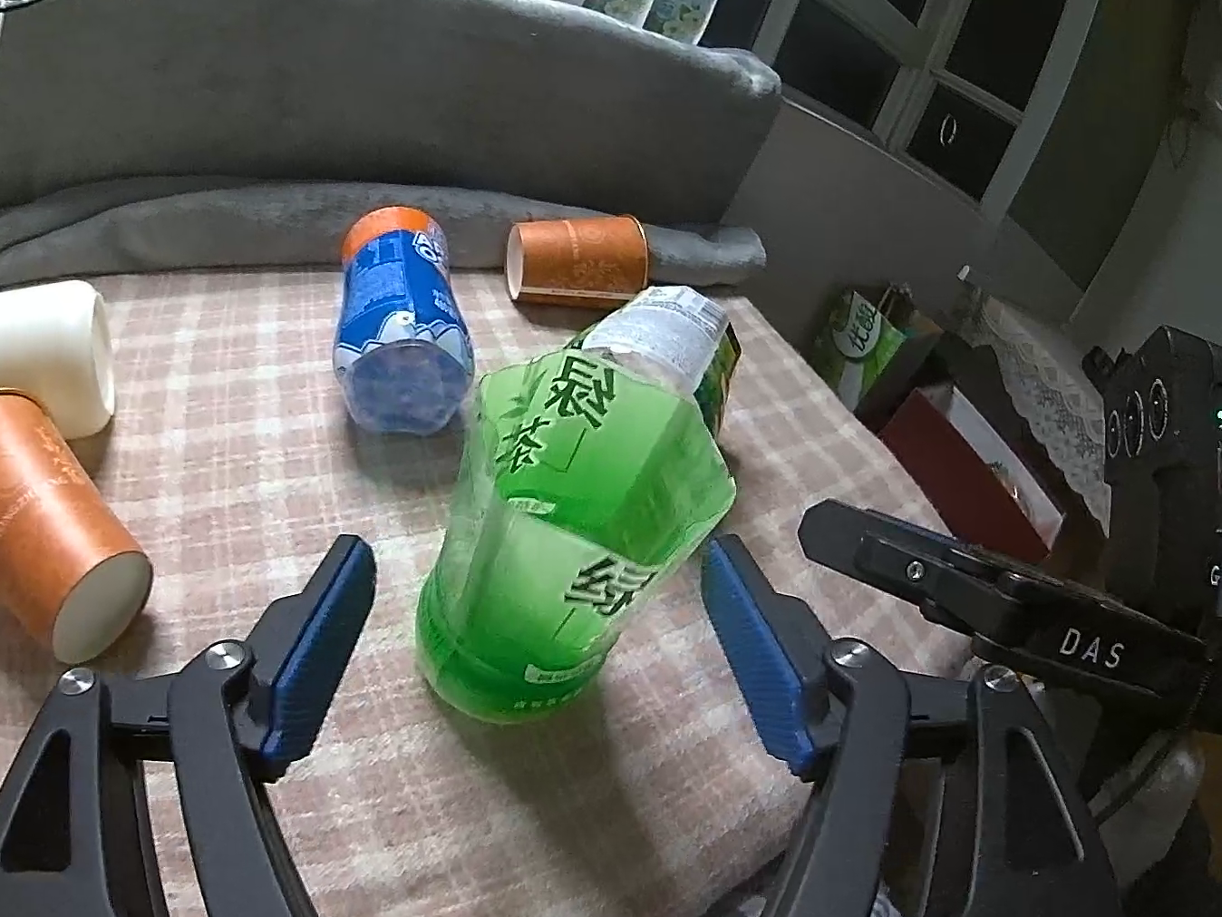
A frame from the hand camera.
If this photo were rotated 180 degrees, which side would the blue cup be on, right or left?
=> right
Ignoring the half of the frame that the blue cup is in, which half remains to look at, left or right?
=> right
